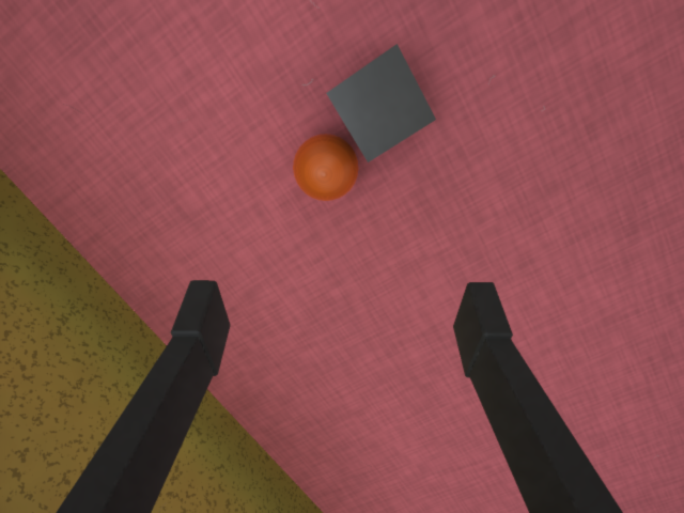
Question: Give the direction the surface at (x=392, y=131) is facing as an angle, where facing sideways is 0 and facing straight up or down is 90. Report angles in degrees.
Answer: 90

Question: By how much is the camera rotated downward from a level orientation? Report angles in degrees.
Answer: 67

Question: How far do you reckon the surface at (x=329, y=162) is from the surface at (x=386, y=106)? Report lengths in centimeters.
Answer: 5

